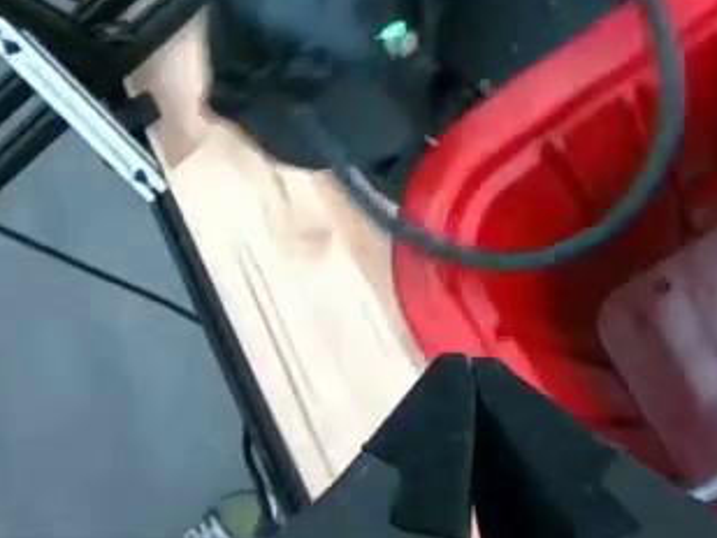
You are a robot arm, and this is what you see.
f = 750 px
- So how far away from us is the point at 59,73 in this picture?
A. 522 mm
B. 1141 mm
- A.
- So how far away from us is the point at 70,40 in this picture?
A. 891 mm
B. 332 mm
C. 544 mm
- C.
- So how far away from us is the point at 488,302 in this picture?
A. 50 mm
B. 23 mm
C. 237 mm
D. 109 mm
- C.
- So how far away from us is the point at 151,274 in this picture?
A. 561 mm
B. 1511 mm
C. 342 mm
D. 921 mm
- B.
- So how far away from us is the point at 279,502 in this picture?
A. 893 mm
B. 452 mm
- B.
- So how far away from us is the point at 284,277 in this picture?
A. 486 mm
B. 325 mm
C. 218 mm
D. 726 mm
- A.
